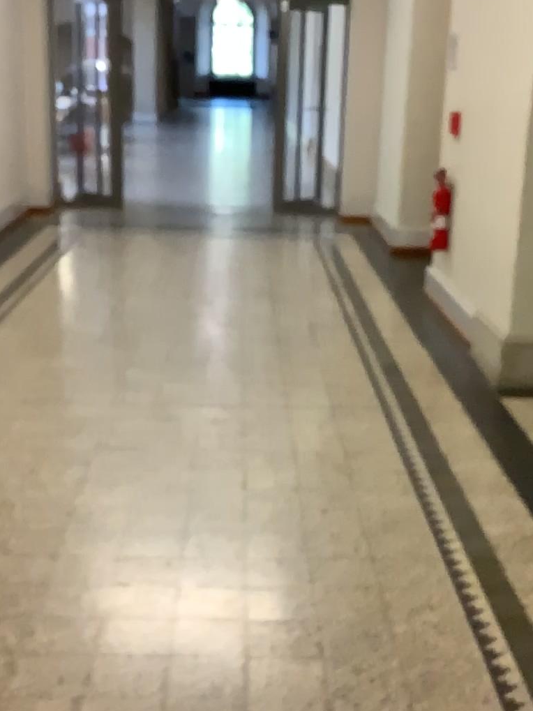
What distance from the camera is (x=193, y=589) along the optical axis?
3328 mm

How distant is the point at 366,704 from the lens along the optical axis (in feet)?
9.04

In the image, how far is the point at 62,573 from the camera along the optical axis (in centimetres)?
340

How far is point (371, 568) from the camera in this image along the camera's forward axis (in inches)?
138

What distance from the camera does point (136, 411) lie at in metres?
4.94

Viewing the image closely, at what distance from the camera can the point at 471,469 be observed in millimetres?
4345

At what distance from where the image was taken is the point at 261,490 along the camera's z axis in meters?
4.10
